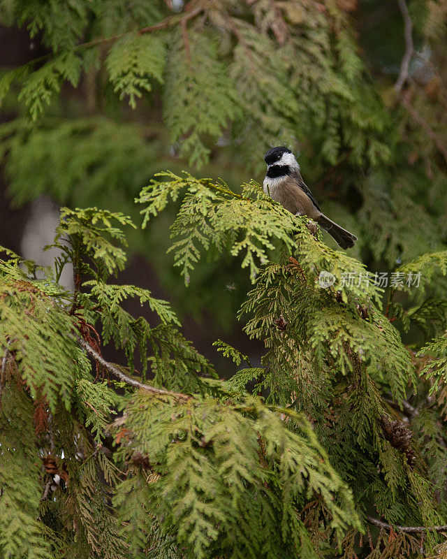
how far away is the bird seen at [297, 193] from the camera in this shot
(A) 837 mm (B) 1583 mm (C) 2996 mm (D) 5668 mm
A
